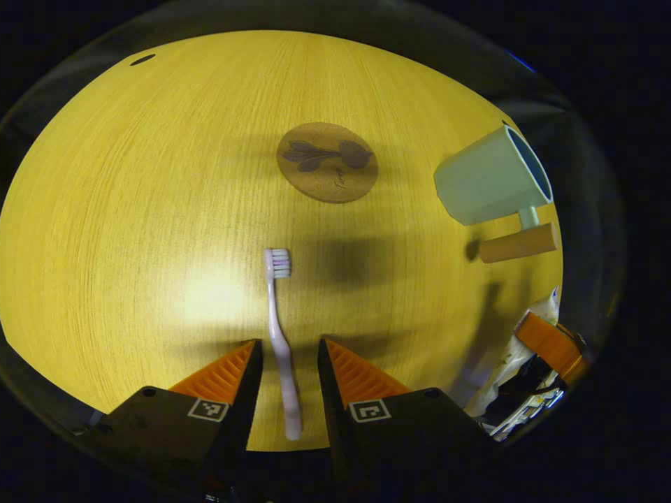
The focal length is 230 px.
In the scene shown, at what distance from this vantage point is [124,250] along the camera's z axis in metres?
0.107

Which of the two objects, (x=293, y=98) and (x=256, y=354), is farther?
(x=293, y=98)

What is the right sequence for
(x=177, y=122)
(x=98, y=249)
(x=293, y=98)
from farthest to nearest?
(x=293, y=98) → (x=177, y=122) → (x=98, y=249)

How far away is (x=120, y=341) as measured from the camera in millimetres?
96

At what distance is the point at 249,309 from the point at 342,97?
0.246 metres

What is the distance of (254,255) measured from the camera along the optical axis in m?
0.141

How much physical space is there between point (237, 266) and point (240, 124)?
13.5 centimetres

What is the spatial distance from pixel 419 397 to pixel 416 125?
28.0 centimetres

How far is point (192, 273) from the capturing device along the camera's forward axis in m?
0.126

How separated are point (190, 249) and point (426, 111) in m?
0.327

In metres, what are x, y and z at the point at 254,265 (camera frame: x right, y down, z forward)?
(-0.053, 0.011, 0.140)

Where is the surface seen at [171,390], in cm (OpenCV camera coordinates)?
(-7.0, 7.2, 6.1)

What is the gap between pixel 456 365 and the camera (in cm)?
19.3

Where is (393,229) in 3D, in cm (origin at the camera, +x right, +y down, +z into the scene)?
(4.8, -2.0, 17.8)

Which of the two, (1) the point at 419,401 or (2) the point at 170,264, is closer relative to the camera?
(1) the point at 419,401

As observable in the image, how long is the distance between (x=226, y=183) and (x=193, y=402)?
153mm

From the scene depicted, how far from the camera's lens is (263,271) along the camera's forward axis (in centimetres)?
14.2

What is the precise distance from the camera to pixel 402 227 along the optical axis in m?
0.181

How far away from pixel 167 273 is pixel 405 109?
0.312m

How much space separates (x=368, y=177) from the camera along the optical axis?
0.176 metres

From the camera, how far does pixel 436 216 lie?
0.196 m

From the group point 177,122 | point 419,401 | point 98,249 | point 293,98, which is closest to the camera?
point 419,401

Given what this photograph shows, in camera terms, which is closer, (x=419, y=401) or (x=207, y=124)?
(x=419, y=401)
